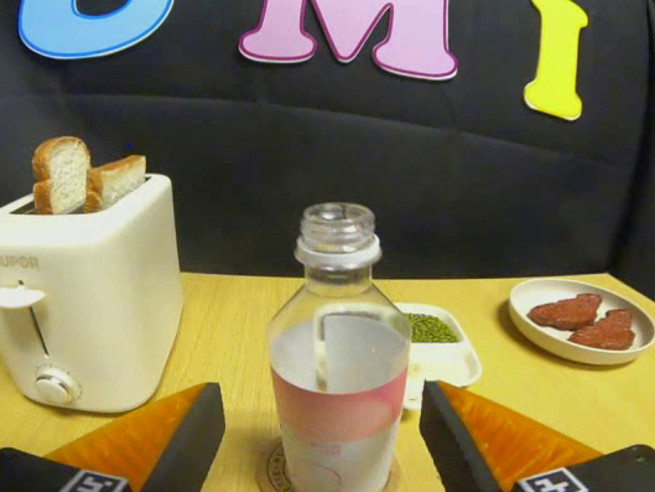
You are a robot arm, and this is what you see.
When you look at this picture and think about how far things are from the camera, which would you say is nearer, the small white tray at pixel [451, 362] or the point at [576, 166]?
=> the small white tray at pixel [451, 362]
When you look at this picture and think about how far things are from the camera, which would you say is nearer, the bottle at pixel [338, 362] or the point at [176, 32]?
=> the bottle at pixel [338, 362]
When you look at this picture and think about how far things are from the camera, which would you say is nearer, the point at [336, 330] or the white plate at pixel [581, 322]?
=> the point at [336, 330]
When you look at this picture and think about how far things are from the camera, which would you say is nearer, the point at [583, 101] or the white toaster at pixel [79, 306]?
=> the white toaster at pixel [79, 306]
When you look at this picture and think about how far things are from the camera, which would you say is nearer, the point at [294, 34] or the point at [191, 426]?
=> the point at [191, 426]
